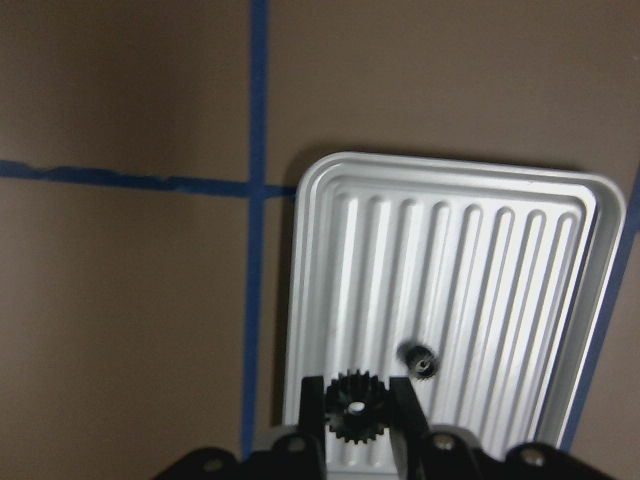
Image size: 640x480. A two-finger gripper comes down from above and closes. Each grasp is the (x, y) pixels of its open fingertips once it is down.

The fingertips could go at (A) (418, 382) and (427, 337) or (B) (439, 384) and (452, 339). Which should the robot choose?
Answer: A

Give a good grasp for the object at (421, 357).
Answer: [[392, 372], [449, 348]]

